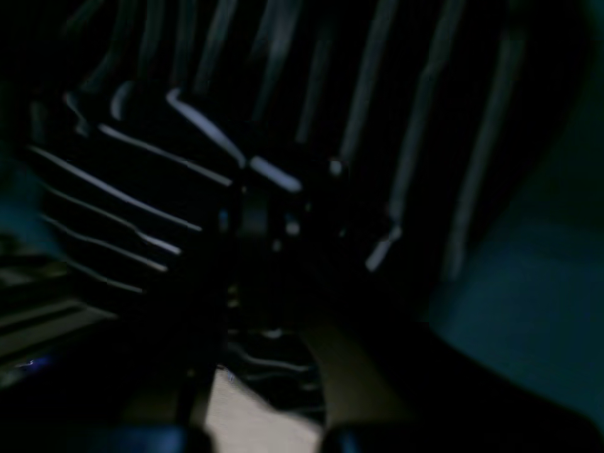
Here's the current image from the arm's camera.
Estimate how far from the lens the spot at pixel [575, 379] is. Answer: approx. 5.7 inches
What's the z-distance of the spot at pixel [599, 313] from the camera? Answer: approx. 5.6 inches
How much distance separates the camera from the spot at pixel [260, 87]? Answer: approx. 6.6 inches
Camera distance of the spot at pixel [150, 53]? Answer: approx. 7.3 inches
